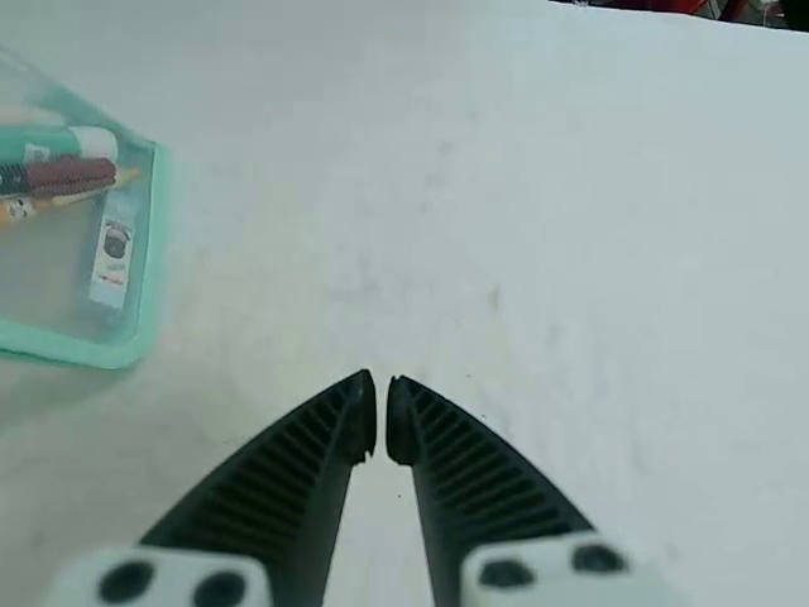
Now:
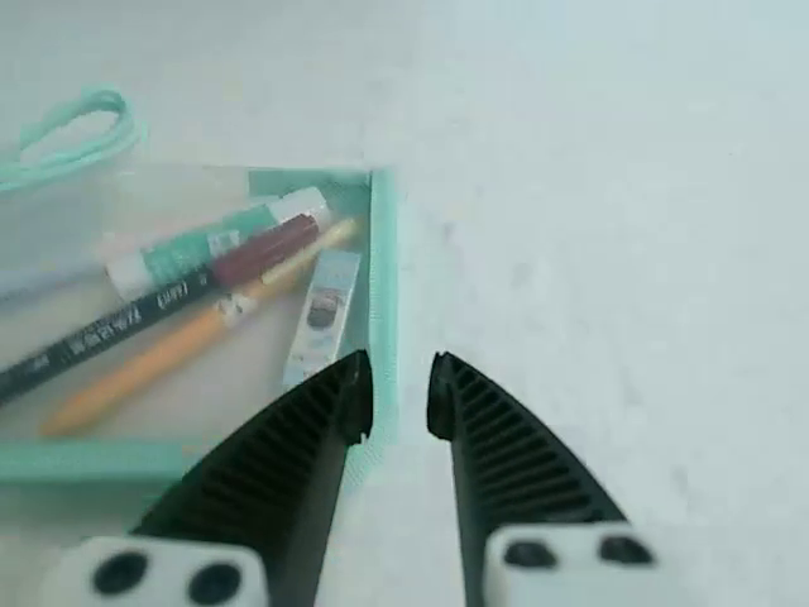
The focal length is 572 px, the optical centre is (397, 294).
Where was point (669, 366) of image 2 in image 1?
[656, 424]
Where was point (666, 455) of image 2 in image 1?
[643, 499]
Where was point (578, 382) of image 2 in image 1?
[579, 430]
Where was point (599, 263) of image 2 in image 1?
[611, 327]
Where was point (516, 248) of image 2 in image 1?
[542, 306]
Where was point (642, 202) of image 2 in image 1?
[656, 275]
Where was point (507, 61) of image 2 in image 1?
[554, 124]
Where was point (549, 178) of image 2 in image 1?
[577, 244]
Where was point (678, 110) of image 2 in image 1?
[701, 187]
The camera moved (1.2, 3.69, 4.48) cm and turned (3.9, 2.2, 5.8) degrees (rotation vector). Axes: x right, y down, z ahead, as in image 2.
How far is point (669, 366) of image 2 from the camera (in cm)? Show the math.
In image 1: (656, 424)
Lens distortion: small
Without the rotation = (656, 424) rotated by (-3.9, -2.2, -5.8) degrees = (648, 437)
Disparity in y = 437 - 366 = 71 px
Pixels from centre = 437 - 294 = 143 px
Depth = (focal length * move down - pixels from centre * move ahead) / disparity = (572 * 3.69 - 143 * 4.48) / 71 = (2110.68 - 640.64) / 71 = 1470.04 / 71 = 20.7 cm
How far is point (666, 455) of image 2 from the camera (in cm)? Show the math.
In image 1: (643, 499)
Lens distortion: small
Without the rotation = (643, 499) rotated by (-3.9, -2.2, -5.8) degrees = (645, 515)
Disparity in y = 515 - 455 = 60 px
Pixels from centre = 515 - 294 = 221 px
Depth = (focal length * move down - pixels from centre * move ahead) / disparity = (572 * 3.69 - 221 * 4.48) / 60 = (2110.68 - 990.08) / 60 = 1120.6 / 60 = 18.7 cm
